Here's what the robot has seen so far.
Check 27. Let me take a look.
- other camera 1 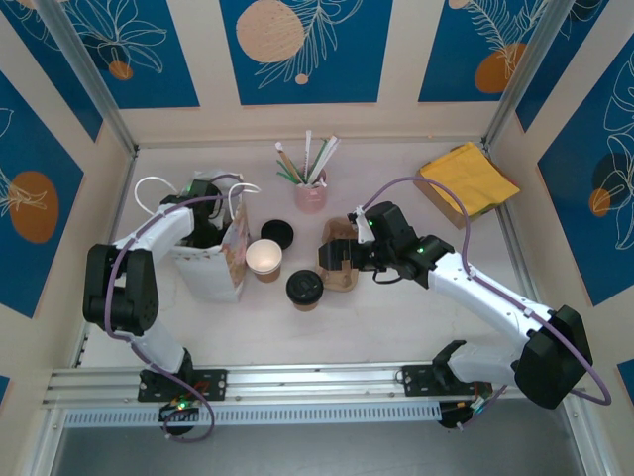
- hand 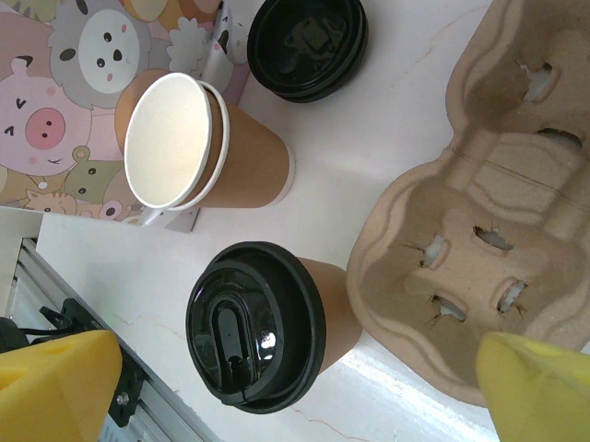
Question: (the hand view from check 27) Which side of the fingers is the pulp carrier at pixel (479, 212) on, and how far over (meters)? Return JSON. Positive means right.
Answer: {"right_m": 0.093}

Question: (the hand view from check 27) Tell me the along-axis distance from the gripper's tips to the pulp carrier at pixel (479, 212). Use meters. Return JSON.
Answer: {"result_m": 0.098}

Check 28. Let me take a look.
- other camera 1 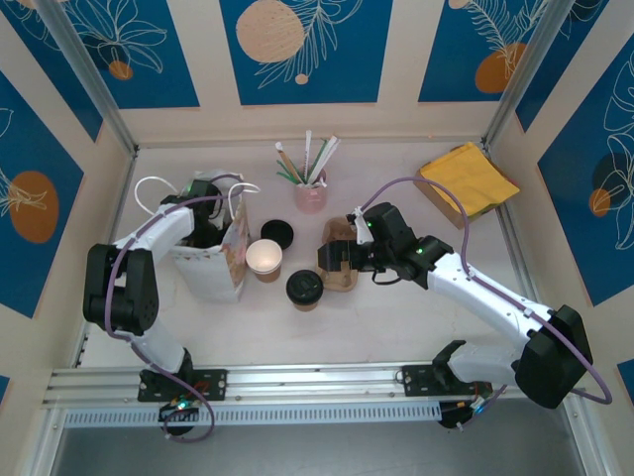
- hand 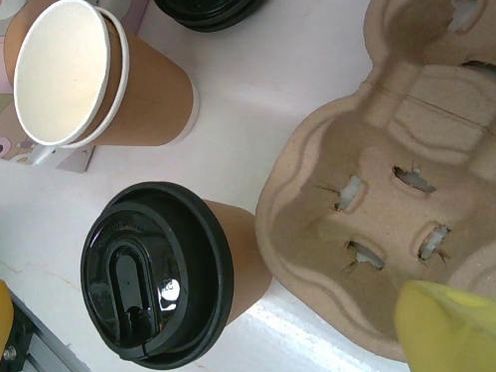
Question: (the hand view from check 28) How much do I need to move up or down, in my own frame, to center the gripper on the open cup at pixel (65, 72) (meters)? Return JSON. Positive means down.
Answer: {"down_m": -0.017}

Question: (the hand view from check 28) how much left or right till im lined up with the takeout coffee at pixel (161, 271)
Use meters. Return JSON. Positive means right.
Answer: {"right_m": -0.018}

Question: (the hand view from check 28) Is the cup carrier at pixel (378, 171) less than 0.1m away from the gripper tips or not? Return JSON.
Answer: {"result": false}

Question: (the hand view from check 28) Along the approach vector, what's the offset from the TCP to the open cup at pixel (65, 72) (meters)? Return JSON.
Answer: {"result_m": 0.155}

